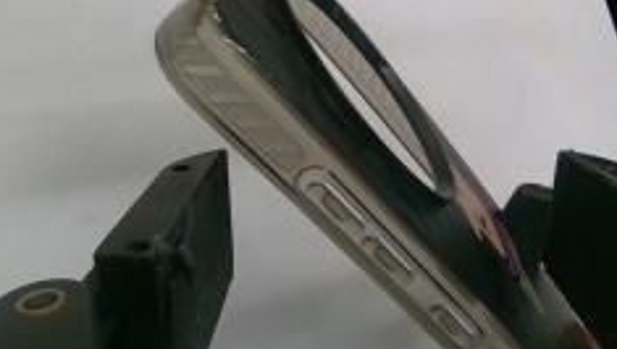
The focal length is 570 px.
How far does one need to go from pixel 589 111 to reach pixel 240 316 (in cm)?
29.5

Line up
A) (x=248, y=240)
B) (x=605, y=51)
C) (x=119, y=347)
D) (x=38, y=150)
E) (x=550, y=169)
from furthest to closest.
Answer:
1. (x=605, y=51)
2. (x=550, y=169)
3. (x=248, y=240)
4. (x=38, y=150)
5. (x=119, y=347)

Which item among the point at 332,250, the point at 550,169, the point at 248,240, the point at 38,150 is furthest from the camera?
the point at 550,169

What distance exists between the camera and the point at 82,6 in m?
0.184

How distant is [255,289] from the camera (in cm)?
19.9

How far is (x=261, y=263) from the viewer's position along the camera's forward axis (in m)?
0.202

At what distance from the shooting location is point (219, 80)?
0.073 metres

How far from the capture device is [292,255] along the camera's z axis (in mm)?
211

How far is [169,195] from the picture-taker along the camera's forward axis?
0.085m

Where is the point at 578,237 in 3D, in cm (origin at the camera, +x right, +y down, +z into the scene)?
(4.9, 1.2, 10.1)

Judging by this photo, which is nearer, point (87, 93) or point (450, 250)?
point (450, 250)

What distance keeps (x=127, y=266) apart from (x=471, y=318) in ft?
0.178

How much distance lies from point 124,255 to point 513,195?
0.136 meters

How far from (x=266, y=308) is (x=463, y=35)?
0.627 feet

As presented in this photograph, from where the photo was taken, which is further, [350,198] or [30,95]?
[30,95]

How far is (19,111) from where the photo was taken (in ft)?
0.546

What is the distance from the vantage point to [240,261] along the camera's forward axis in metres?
0.198

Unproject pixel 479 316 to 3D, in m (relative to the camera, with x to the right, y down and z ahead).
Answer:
(0.028, 0.023, 0.090)

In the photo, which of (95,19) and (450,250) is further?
(95,19)

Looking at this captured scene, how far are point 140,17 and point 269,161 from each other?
0.137 m

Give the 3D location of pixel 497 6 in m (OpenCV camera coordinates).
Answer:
(0.113, -0.100, 0.335)

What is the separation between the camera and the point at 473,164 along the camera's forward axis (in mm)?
288

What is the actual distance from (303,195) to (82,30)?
0.132 meters
